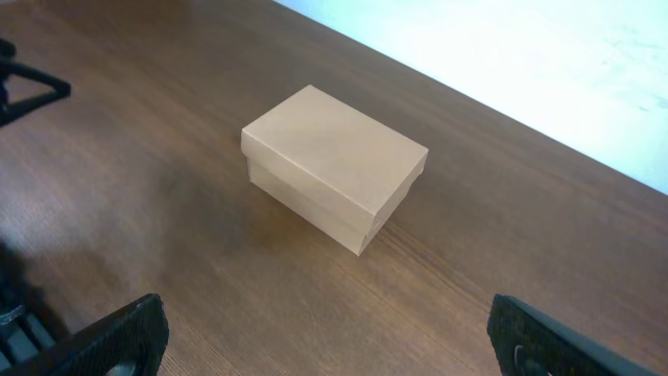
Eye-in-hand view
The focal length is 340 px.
What is the distance between the camera and the spot at (195, 156)? Reply in plain English.
About 51.7 centimeters.
Looking at this photo, what's the depth of the spot at (445, 53)? Reply in plain English.
69.1 centimeters from the camera.
I want the depth gap: how far behind the spot at (91, 333) is the spot at (355, 95)? Reply in plain English.
It's 59.4 centimeters farther away.
Which is at less depth: the spot at (135, 95) or the spot at (470, 330)? Reply in plain English.
The spot at (470, 330) is nearer the lens.
What's the depth to the spot at (323, 114)? Reply in plain English.
Depth: 45.5 centimeters.
Next, the distance between the spot at (195, 156) and the spot at (445, 53). Reply in plain English.
Close to 52.5 centimeters.
So how far is the spot at (323, 114) from the spot at (91, 333)? Reply in plain English.
The distance is about 40.9 centimeters.
